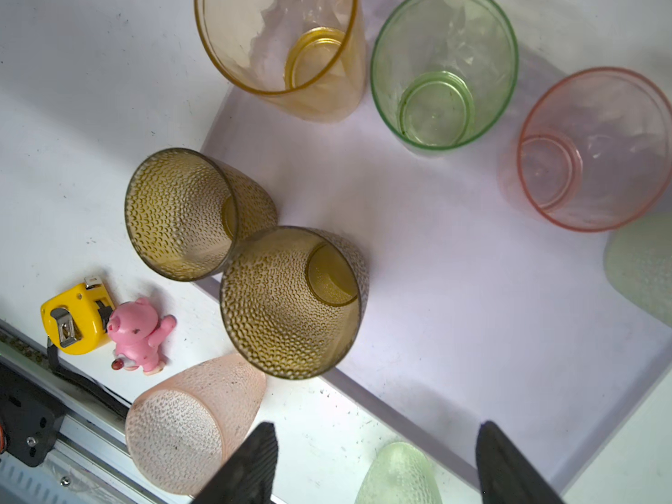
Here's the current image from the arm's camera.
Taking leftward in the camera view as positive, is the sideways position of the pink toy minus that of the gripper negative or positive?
positive
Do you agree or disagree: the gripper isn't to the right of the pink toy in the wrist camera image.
disagree
